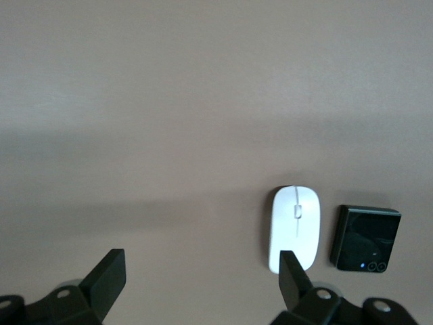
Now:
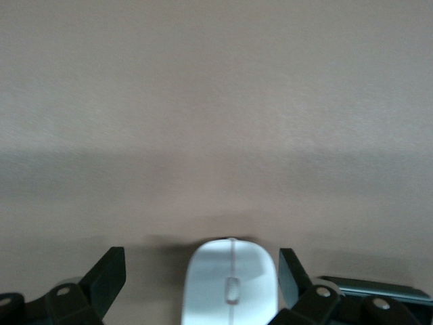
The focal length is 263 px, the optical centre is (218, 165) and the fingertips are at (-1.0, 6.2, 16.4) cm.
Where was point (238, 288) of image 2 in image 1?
[301, 210]
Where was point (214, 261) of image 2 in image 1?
[287, 197]
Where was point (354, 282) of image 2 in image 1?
[357, 207]
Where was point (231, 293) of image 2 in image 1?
[297, 213]
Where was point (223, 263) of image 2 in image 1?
[291, 197]
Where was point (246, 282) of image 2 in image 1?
[305, 206]
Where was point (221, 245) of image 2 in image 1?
[289, 188]
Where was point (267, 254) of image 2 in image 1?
[315, 193]
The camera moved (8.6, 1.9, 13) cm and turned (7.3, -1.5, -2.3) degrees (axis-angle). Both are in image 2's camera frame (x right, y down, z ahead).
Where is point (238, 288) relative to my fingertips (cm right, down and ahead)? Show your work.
Same point in image 1: (301, 210)
Lens distortion: small
With the camera's turn undone = (301, 210) rotated by (-7.3, 1.5, 2.3) degrees = (309, 250)
Shift in x = 309 - 238 = 71 px
Pixels from centre = 309 - 218 = 91 px
Depth = (focal length * move right - pixels from centre * move ahead) / shift = (263 * 8.6 - 91 * 13) / 71 = (2261.8 - 1183) / 71 = 1078.8 / 71 = 15.2 cm
Right of the camera = (x - centre x) * depth / focal length = (238 - 218) * 15.2 / 263 = 1.2 cm
Down from the camera = (y - centre y) * depth / focal length = (288 - 165) * 15.2 / 263 = 7.1 cm
Offset = (right, down, depth) - fingertips = (1.2, 7.1, 15.2) - (-1.0, 6.2, 16.4) = (2.2, 0.9, -1.2) cm
Would the fingertips close on that exact spot? maybe
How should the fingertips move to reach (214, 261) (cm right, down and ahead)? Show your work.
Same point in image 1: (287, 197)
Lens distortion: small
With the camera's turn undone = (287, 197) rotated by (-7.3, 1.5, 2.3) degrees = (294, 235)
Shift in x = 294 - 214 = 80 px
Pixels from centre = 294 - 218 = 76 px
Depth = (focal length * move right - pixels from centre * move ahead) / shift = (263 * 8.6 - 76 * 13) / 80 = (2261.8 - 988) / 80 = 1273.8 / 80 = 15.9 cm
Right of the camera = (x - centre x) * depth / focal length = (214 - 218) * 15.9 / 263 = -0.2 cm
Down from the camera = (y - centre y) * depth / focal length = (261 - 165) * 15.9 / 263 = 5.8 cm
Offset = (right, down, depth) - fingertips = (-0.2, 5.8, 15.9) - (-1.0, 6.2, 16.4) = (0.8, -0.4, -0.5) cm
Would the fingertips close on that exact spot? yes
